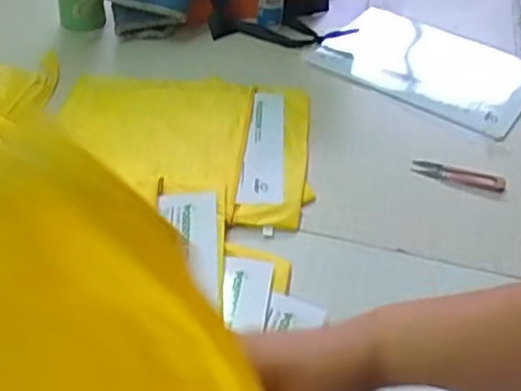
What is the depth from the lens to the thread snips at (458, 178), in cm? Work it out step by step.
Edges: (411, 165), (505, 186)
Real size across the line of sight ~ 11.3 cm
Size in the image = sqrt((505 - 411)**2 + (186 - 165)**2) = 96 px
Focal length ~ 670 px
Depth = focal length * real size / size in the image = 670 * 11.3 / 96 = 78.9 cm
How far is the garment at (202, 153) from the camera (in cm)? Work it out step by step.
Edges: (58, 120), (308, 150)
Real size across the line of sight ~ 30.2 cm
Size in the image = sqrt((308 - 58)**2 + (150 - 120)**2) = 252 px
Depth = focal length * real size / size in the image = 670 * 30.2 / 252 = 80.3 cm
